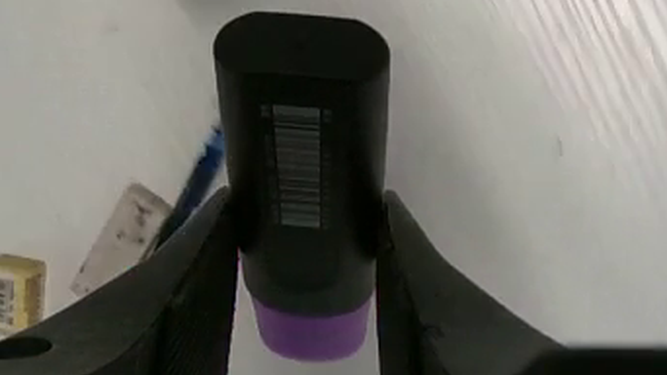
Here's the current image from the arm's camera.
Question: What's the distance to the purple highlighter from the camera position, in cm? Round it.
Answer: approximately 11 centimetres

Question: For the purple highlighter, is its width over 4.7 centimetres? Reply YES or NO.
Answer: NO

